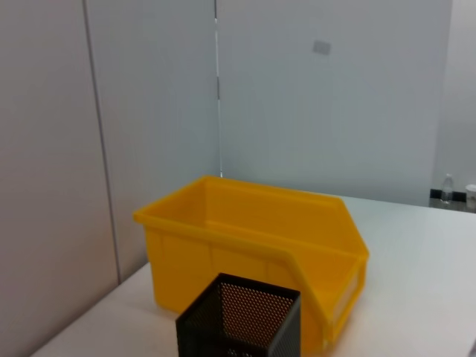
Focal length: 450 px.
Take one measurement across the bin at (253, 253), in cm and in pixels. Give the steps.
Actual size: about 25.6 cm
Edges: (134, 214), (361, 290)
Apparent size = sqrt((361 - 134)^2 + (290 - 214)^2) = 239 px
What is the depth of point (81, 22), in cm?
47.3
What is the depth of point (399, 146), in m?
0.819
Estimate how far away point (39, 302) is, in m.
0.452
